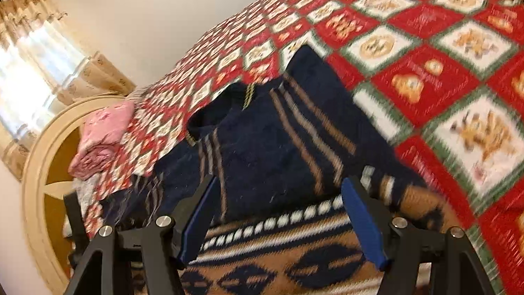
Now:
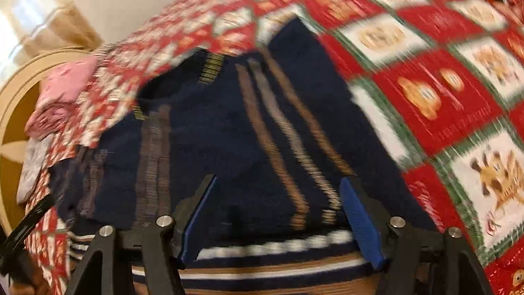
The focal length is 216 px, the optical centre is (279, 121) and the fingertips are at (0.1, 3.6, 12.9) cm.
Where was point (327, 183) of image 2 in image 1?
[339, 159]
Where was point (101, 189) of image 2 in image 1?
[162, 204]
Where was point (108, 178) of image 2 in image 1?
[168, 195]
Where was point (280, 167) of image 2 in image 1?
[306, 155]
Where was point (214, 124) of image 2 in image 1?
[254, 135]
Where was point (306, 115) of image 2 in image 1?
[322, 116]
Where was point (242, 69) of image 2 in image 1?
[274, 93]
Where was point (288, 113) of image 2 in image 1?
[309, 117]
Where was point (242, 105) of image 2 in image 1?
[277, 117]
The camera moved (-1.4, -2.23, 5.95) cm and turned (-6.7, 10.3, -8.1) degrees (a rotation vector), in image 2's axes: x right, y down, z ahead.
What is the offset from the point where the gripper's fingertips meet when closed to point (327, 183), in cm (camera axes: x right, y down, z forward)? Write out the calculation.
In image 1: (339, 159)
Lens distortion: small
With the camera's turn undone = (339, 159) rotated by (6.7, -10.3, 8.1) degrees = (294, 138)
Shift in y = 138 - 183 = -45 px
Pixels from centre = 138 - 121 = 17 px
Depth = (focal length * move down - pixels from centre * move ahead) / shift = (216 * (-2.23) - 17 * 5.95) / (-45) = (-481.68 - 101.15) / (-45) = -582.83 / (-45) = 13.0 cm
Right of the camera: about 3.0 cm
Down from the camera: about 3.9 cm
From the fingertips = (right, down, depth) - fingertips = (3.0, 3.9, 13.0) - (0.1, 3.6, 12.9) = (2.9, 0.3, 0.1) cm
Would the fingertips close on that exact spot? maybe
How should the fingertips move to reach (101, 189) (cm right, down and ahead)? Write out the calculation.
In image 1: (162, 204)
Lens distortion: too large to triangulate
Estimated depth: about 20.7 cm
Right of the camera: about -24.2 cm
Down from the camera: about 9.2 cm
From the fingertips = (right, down, depth) - fingertips = (-24.2, 9.2, 20.7) - (0.1, 3.6, 12.9) = (-24.3, 5.6, 7.8) cm
Would the fingertips close on that exact spot? no
